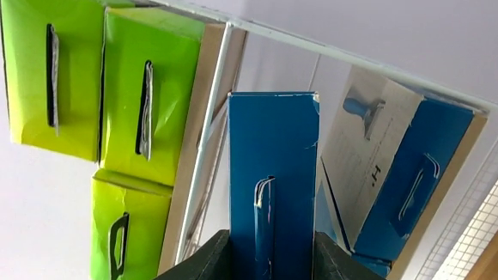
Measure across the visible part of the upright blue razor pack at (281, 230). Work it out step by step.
True size: about 3.1 cm
Opposite edges: (230, 230), (312, 230)
Size in the image = 312 - 230 = 82 px
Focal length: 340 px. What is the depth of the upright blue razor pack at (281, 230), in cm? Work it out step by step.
Distance from the camera = focal length * true size / size in the image = 340 * 3.1 / 82 = 12.9 cm
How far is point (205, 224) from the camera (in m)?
0.54
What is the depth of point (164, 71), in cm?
19.0
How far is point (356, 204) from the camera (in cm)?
24.9
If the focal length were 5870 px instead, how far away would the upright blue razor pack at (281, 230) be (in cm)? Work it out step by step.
Distance from the camera = focal length * true size / size in the image = 5870 * 3.1 / 82 = 221.9 cm
